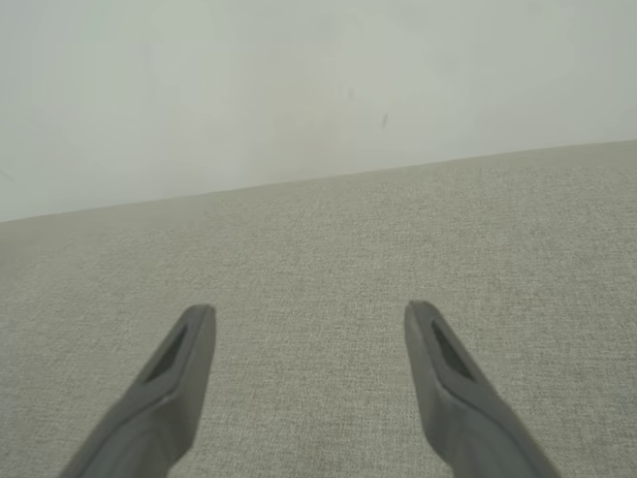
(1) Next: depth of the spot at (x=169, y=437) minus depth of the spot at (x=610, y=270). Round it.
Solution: roughly -15cm
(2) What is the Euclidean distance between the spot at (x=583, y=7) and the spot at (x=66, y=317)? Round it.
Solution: roughly 52cm
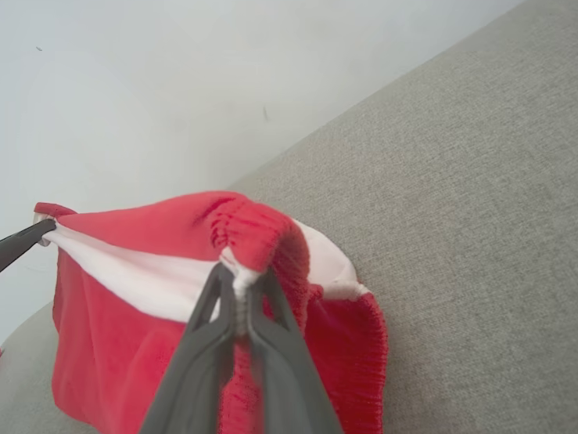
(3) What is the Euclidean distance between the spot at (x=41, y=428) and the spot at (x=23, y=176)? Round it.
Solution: roughly 47cm
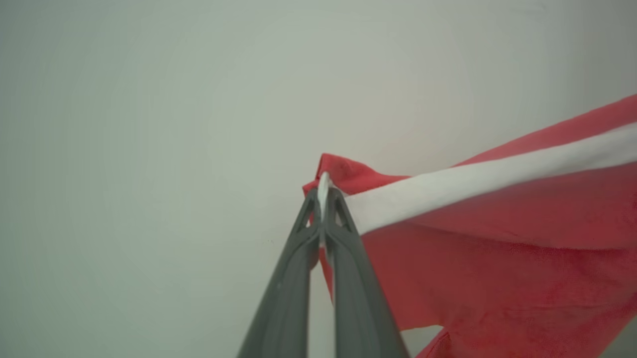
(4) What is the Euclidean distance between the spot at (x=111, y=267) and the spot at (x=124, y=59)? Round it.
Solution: roughly 21cm
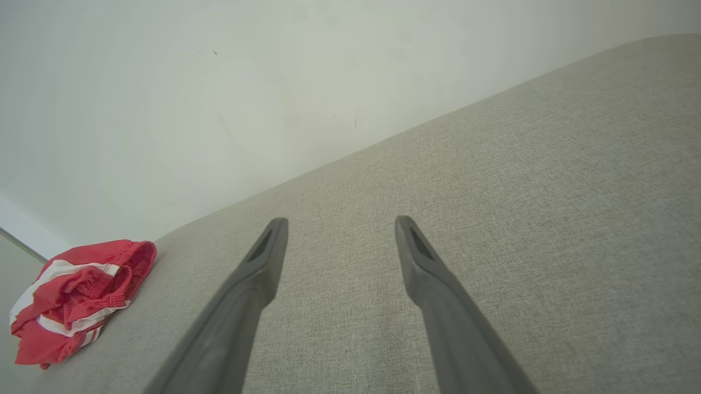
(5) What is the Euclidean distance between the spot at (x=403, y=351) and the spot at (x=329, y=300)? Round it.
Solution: roughly 7cm
